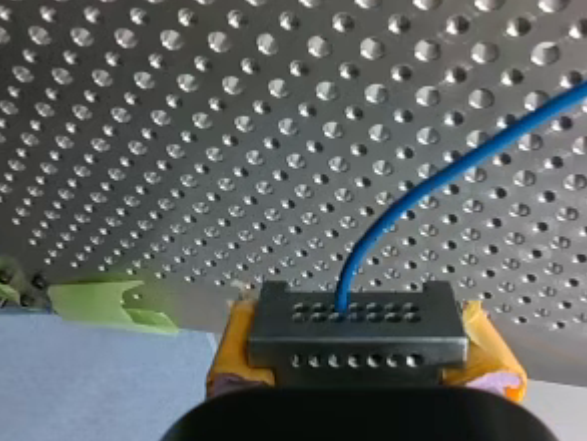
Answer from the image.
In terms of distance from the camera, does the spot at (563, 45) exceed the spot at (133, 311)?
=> Nope
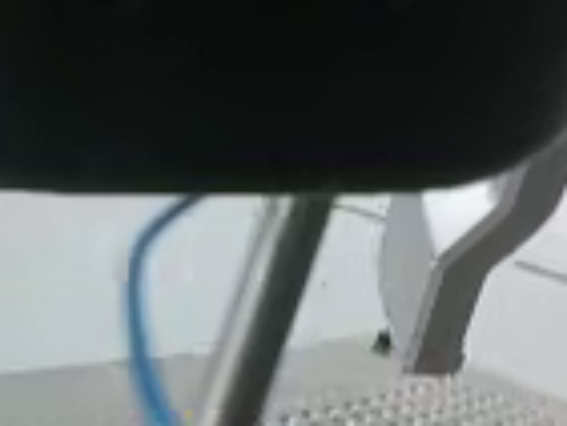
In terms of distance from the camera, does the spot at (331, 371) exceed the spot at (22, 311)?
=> Nope
